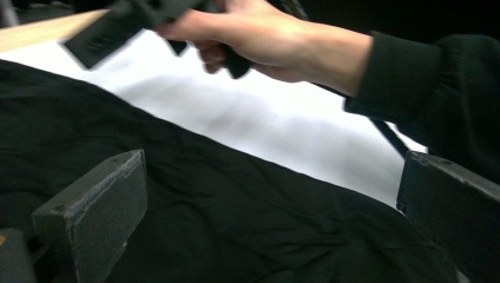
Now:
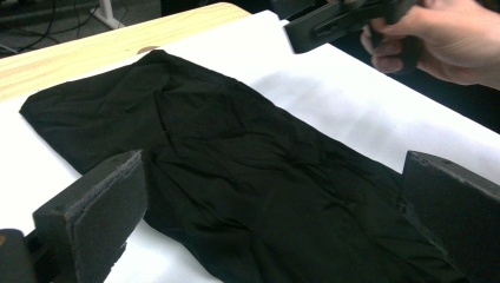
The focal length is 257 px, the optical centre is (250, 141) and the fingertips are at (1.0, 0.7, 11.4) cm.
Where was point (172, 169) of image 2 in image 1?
out of view
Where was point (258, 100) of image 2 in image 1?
[102, 101]
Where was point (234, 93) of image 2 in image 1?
[69, 95]
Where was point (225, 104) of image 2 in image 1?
[56, 108]
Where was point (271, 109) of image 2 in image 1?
[118, 109]
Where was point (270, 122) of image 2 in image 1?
[116, 122]
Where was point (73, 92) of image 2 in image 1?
out of view
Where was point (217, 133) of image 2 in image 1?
[40, 142]
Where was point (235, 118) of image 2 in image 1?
[68, 122]
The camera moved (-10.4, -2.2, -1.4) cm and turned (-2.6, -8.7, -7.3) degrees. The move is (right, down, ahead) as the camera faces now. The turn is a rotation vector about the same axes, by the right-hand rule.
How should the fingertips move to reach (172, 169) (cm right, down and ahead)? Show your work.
Match in image 1: out of view, so can't triangulate
Depth ≈ 20.8 cm
Right of the camera = (x - centre x) * depth / focal length = (172 - 250) * 20.8 / 257 = -6.3 cm
Down from the camera = (y - centre y) * depth / focal length = (169 - 141) * 20.8 / 257 = 2.3 cm
From the fingertips = (right, down, depth) - fingertips = (-6.3, 2.3, 20.8) - (1.0, 0.7, 11.4) = (-7.3, 1.6, 9.4) cm
Between the fingers? no
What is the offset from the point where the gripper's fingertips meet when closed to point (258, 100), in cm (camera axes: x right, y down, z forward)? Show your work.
Match in image 1: (102, 101)
Lens distortion: small
Corrected for the turn = (102, 101) rotated by (2.6, 8.7, 7.3) degrees = (155, 77)
Shift in x = 155 - 258 = -103 px
Pixels from centre = 155 - 250 = -95 px
Depth = (focal length * move right - pixels from centre * move ahead) / shift = (257 * (-10.4) - (-95) * (-1.4)) / (-103) = (-2672.8 - 133) / (-103) = -2805.8 / (-103) = 27.2 cm
Right of the camera = (x - centre x) * depth / focal length = (258 - 250) * 27.2 / 257 = 0.8 cm
Down from the camera = (y - centre y) * depth / focal length = (100 - 141) * 27.2 / 257 = -4.3 cm
From the fingertips = (right, down, depth) - fingertips = (0.8, -4.3, 27.2) - (1.0, 0.7, 11.4) = (-0.2, -5.0, 15.8) cm
Between the fingers? no
